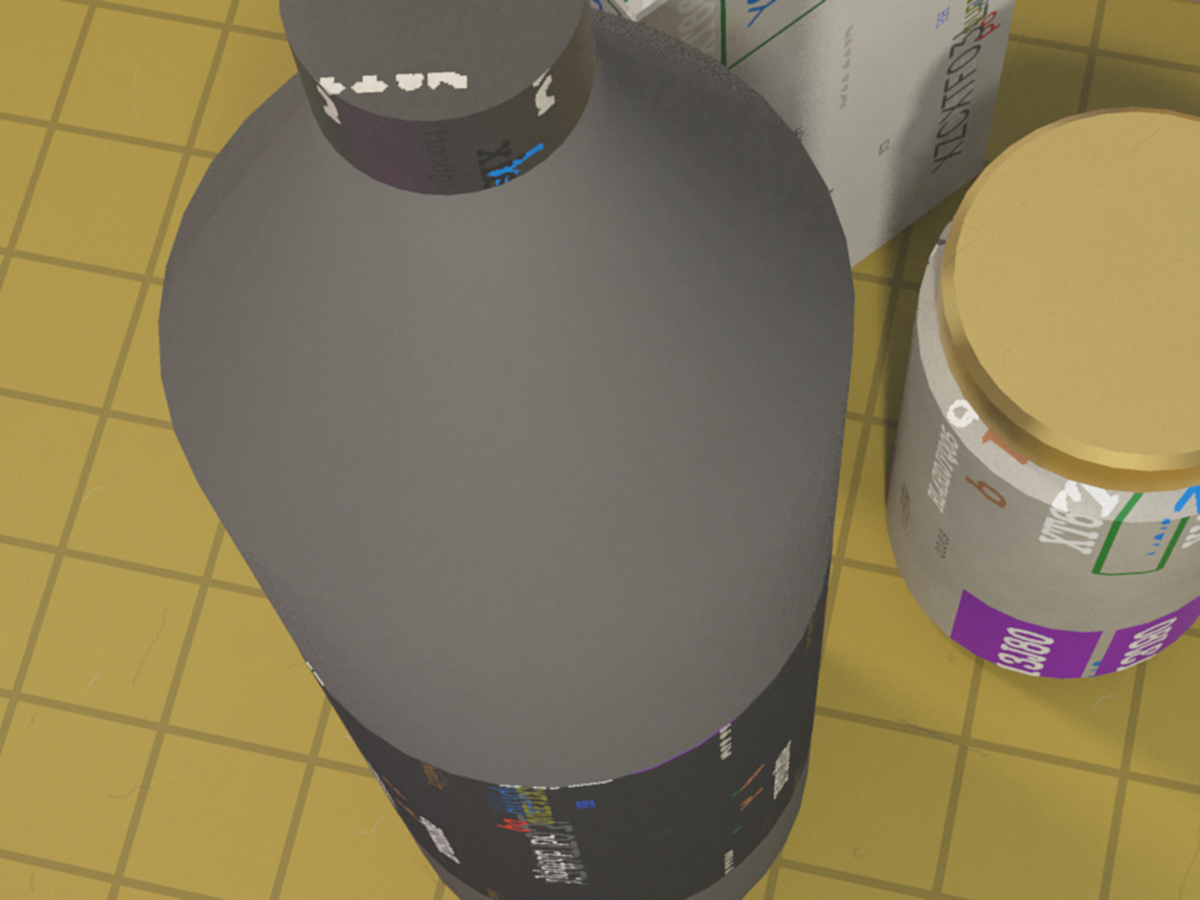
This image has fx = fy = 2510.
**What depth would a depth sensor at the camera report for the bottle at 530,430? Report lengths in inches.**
11.0

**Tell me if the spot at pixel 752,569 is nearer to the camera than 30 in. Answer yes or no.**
yes

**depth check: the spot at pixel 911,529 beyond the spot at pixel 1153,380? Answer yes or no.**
yes

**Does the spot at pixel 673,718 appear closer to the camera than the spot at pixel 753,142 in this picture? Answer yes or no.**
no

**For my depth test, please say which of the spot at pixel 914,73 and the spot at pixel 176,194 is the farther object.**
spot at pixel 176,194

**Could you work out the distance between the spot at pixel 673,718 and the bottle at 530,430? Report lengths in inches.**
3.4

